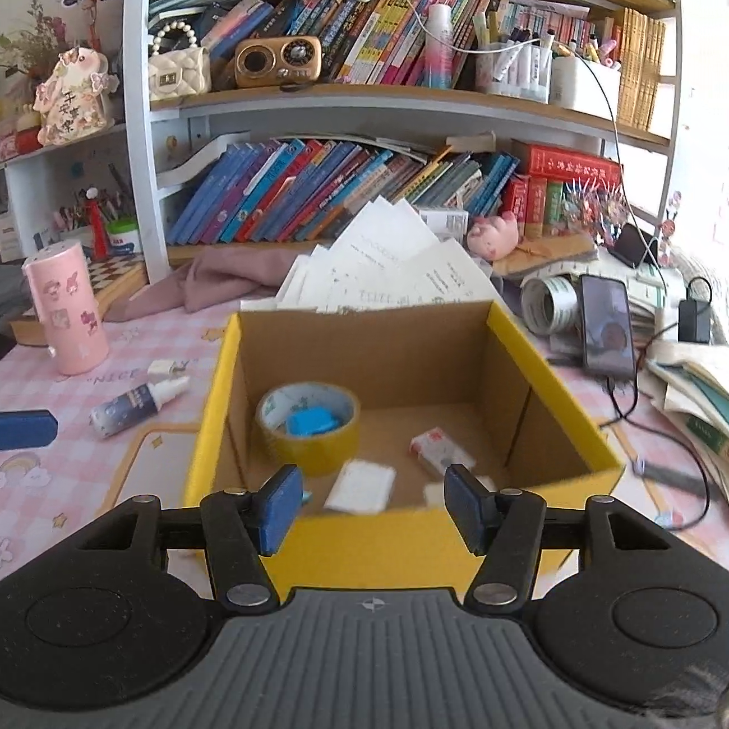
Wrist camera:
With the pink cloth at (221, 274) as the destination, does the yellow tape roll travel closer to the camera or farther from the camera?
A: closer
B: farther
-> B
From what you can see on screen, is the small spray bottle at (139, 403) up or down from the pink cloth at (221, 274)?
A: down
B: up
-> A
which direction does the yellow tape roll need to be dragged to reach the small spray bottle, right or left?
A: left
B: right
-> A
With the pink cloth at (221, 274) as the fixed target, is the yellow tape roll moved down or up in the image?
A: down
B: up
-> B
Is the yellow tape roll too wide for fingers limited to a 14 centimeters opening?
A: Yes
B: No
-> B
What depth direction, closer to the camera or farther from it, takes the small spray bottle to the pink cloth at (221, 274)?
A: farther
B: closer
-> A
